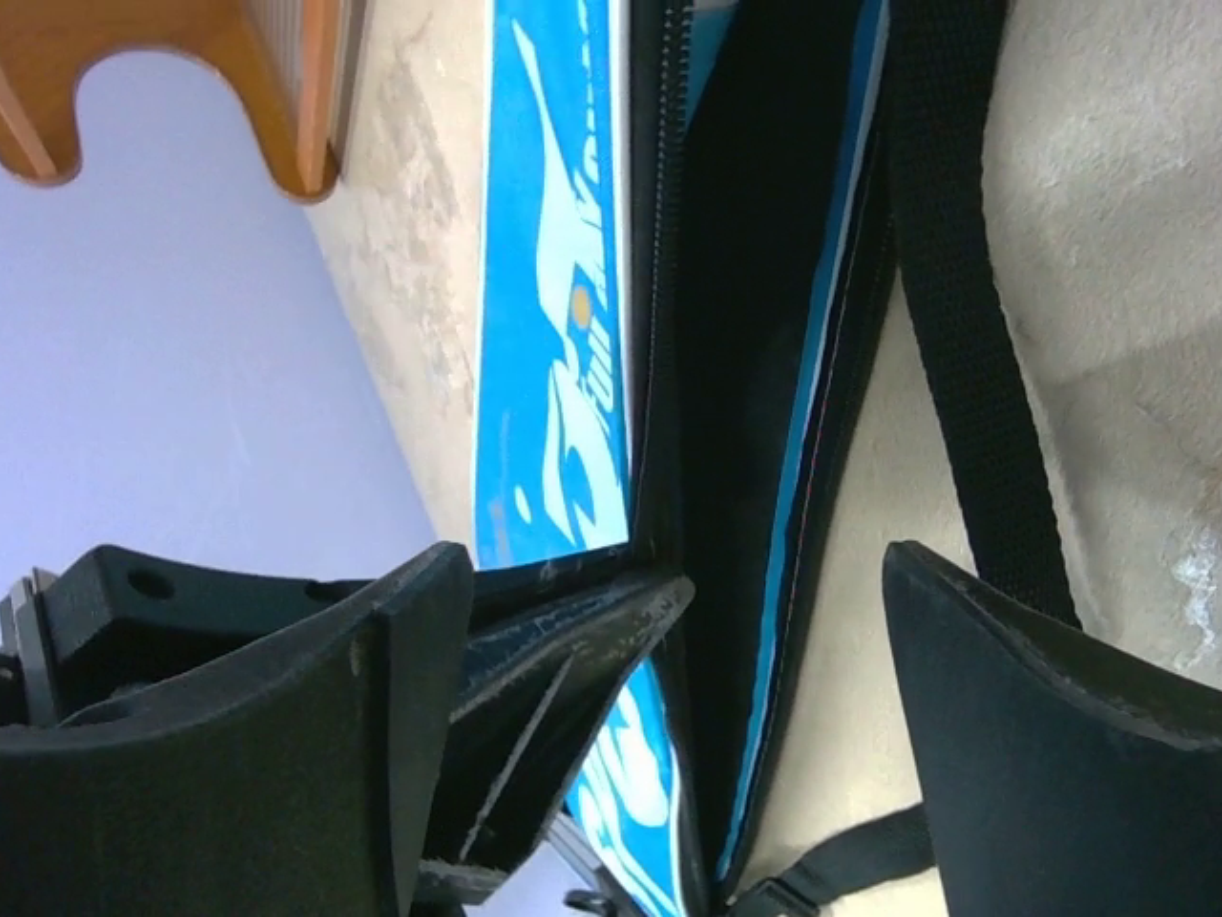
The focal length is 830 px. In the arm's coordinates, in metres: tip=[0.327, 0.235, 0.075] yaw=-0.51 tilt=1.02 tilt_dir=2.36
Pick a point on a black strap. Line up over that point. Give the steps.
Black strap: at (881, 851)
Where the gripper would land: (932, 442)
Offset right in the picture ~ 0.016 m, ignoring height (the point only appears left of the landing spot because of the viewpoint)
Offset up in the picture ~ -0.149 m
Picture right, in the arm's axes = (cos(yaw), sin(yaw)) = (cos(-0.51), sin(-0.51)) = (0.873, -0.488)
Picture up, in the arm's axes = (-sin(yaw), cos(yaw)) = (0.488, 0.873)
Move = offset right * picture right + offset up * picture up = 0.016 * (0.873, -0.488) + (-0.149) * (0.488, 0.873) = (-0.059, -0.138) m
New position = tip + move = (0.327, 0.235) + (-0.059, -0.138) = (0.268, 0.097) m
Distance to move = sqrt((-0.059)**2 + (-0.138)**2) = 0.150 m
Lined up to begin with (within 0.02 m)? 0.150 >= 0.02, so no
